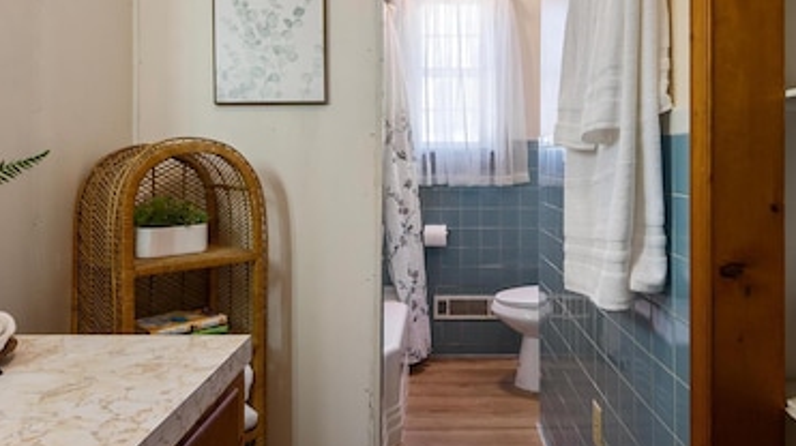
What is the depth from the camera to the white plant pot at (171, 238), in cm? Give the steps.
Edges: (134, 244), (208, 238)
Real span parallel to the image plane ≈ 20.4 cm
Span in pixels = sqrt((208 - 134)^2 + (244 - 238)^2) = 74 px
Focal length ≈ 580 px
Distance from the camera = focal length * real span / span in pixels = 580 * 20.4 / 74 = 159.9 cm
